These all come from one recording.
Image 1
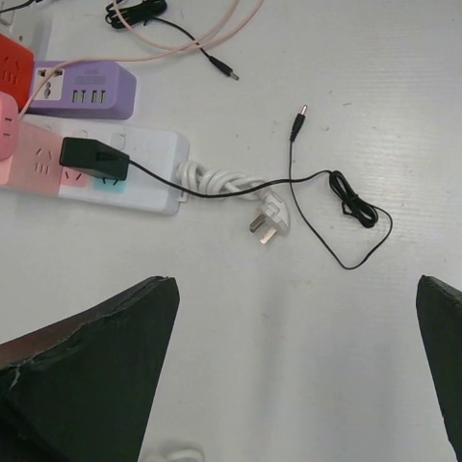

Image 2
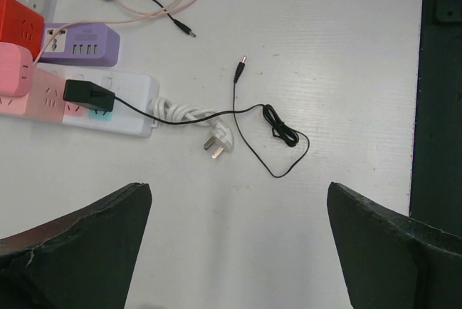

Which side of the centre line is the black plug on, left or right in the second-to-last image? left
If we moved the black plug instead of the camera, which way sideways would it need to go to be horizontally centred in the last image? right
